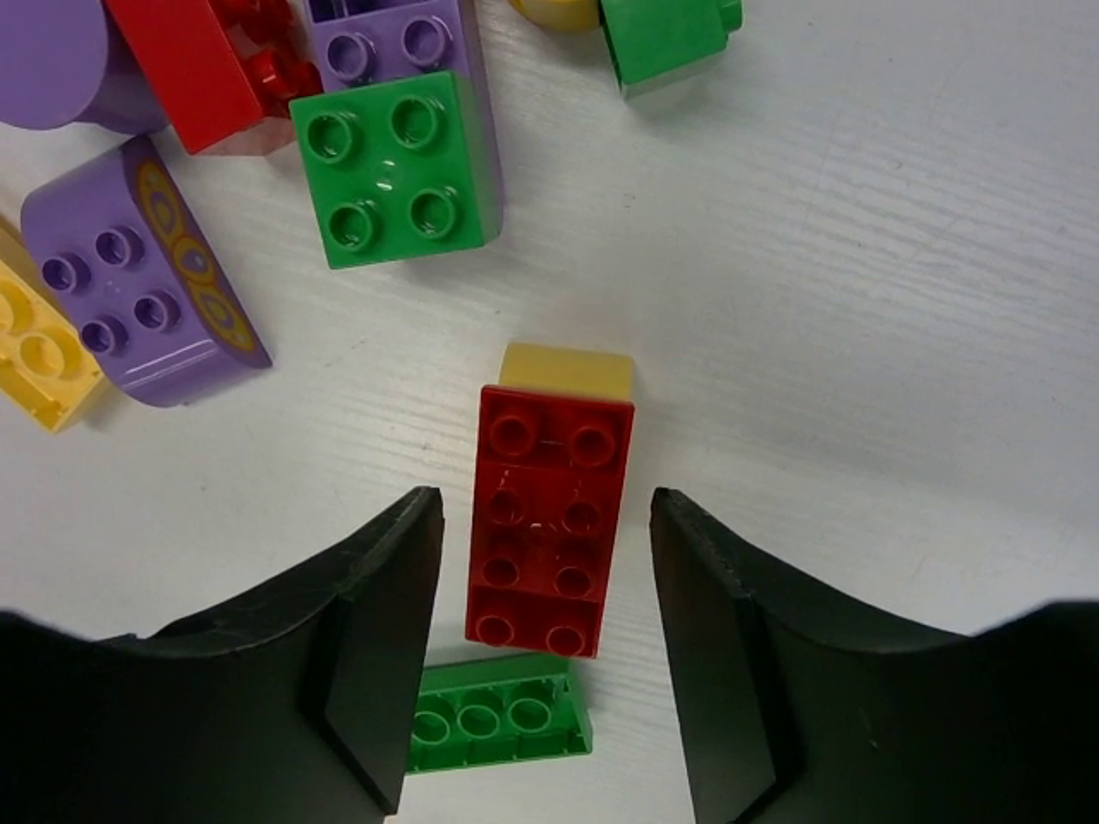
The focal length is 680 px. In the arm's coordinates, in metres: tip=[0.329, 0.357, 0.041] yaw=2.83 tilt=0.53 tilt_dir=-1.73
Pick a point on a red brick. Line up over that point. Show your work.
Red brick: pixel (550, 515)
Where the gripper would land: (543, 503)
Gap right in the image ≈ 0.002 m
Gap up in the image ≈ -0.002 m
Image right, in the arm's axes = (cos(yaw), sin(yaw)) = (cos(2.83), sin(2.83)) = (-0.952, 0.307)
Image up, in the arm's axes = (-sin(yaw), cos(yaw)) = (-0.307, -0.952)
Move = gap right * image right + gap up * image up = 0.002 * (-0.952, 0.307) + (-0.002) * (-0.307, -0.952) = (-0.001, 0.003) m
New position = tip + move = (0.329, 0.357) + (-0.001, 0.003) = (0.328, 0.360) m
Distance to move = sqrt((-0.001)^2 + 0.003^2) = 0.003 m
Lined up to begin with (within 0.02 m)? 0.003 < 0.02, so yes
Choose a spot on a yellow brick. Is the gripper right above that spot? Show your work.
Yellow brick: pixel (567, 366)
Where the gripper would land: (543, 503)
Gap right in the image ≈ 0.003 m
Gap up in the image ≈ 0.025 m
Image right, in the arm's axes = (cos(yaw), sin(yaw)) = (cos(2.83), sin(2.83)) = (-0.952, 0.307)
Image up, in the arm's axes = (-sin(yaw), cos(yaw)) = (-0.307, -0.952)
Move = gap right * image right + gap up * image up = 0.003 * (-0.952, 0.307) + 0.025 * (-0.307, -0.952) = (-0.011, -0.023) m
New position = tip + move = (0.329, 0.357) + (-0.011, -0.023) = (0.318, 0.334) m
Distance to move = sqrt((-0.011)^2 + (-0.023)^2) = 0.025 m
Lined up (within 0.02 m)? 0.025 >= 0.02, so no
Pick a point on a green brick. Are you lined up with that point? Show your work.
Green brick: pixel (500, 718)
Where the gripper would land: (543, 503)
Gap right in the image ≈ -0.016 m
Gap up in the image ≈ -0.084 m
Image right, in the arm's axes = (cos(yaw), sin(yaw)) = (cos(2.83), sin(2.83)) = (-0.952, 0.307)
Image up, in the arm's axes = (-sin(yaw), cos(yaw)) = (-0.307, -0.952)
Move = gap right * image right + gap up * image up = -0.016 * (-0.952, 0.307) + (-0.084) * (-0.307, -0.952) = (0.041, 0.075) m
New position = tip + move = (0.329, 0.357) + (0.041, 0.075) = (0.370, 0.432) m
Distance to move = sqrt(0.041^2 + 0.075^2) = 0.085 m
Lined up (within 0.02 m)? 0.085 >= 0.02, so no
